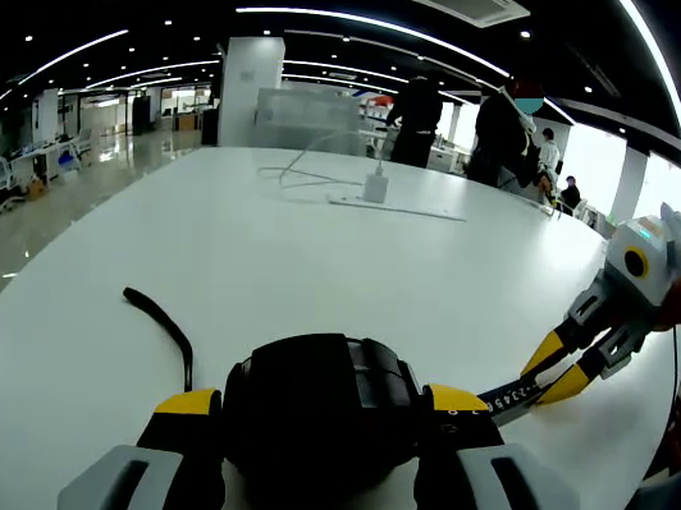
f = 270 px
What's the z-distance of the point at [142, 297] from the camera, in cm? Answer in JSON.
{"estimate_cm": 18.8}
Give the depth of the black tape measure case near [320, 412] relative to the camera. Measure in cm. Answer in JSON.
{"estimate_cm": 7.0}
Can you estimate how far the black tape measure case near [320, 412] is from the point at [391, 87], in cm? Answer in JSON.
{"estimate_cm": 671.1}
Give me the direct distance from the point at [511, 413] to the point at [227, 138]. Measure in cm. Answer in JSON.
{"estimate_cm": 506.8}
How much distance separates the camera from the point at [391, 87], in cm? Answer in JSON.
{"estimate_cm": 535.3}
How much farther into the scene does the point at [516, 246] lie than the point at [530, 308], in cm? Answer in JSON.
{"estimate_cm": 19.3}
